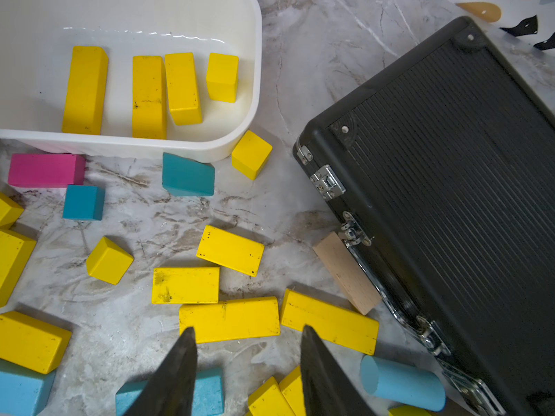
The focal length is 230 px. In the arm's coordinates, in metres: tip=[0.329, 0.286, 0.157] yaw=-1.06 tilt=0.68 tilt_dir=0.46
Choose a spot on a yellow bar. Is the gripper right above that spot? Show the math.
Yellow bar: pixel (229, 319)
Going straight down, the gripper lands at: (245, 294)
Offset right in the picture ≈ -0.015 m
Offset up in the picture ≈ -0.018 m
Picture right, in the arm's axes = (cos(yaw), sin(yaw)) = (cos(-1.06), sin(-1.06)) = (0.489, -0.872)
Picture up, in the arm's axes = (-sin(yaw), cos(yaw)) = (0.872, 0.489)
Move = offset right × picture right + offset up × picture up = -0.015 × (0.489, -0.872) + (-0.018) × (0.872, 0.489) = (-0.023, 0.004) m
New position = tip + move = (0.329, 0.286) + (-0.023, 0.004) = (0.306, 0.290) m
Length of the move = √((-0.023)² + 0.004²) = 0.023 m
Lined up (within 0.02 m)? 0.023 ≥ 0.02, so no
